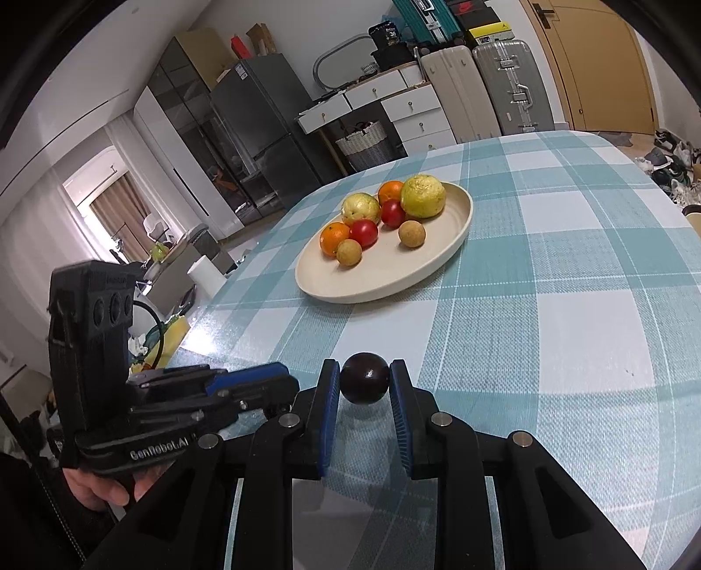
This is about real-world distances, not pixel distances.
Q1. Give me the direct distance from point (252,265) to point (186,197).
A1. 3350mm

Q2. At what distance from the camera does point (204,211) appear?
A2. 2869mm

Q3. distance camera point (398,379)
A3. 101mm

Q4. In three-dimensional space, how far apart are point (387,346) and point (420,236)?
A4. 116mm

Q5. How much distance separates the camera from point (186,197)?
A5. 2754mm

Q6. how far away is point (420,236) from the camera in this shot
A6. 251mm

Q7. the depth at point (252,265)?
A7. 474mm

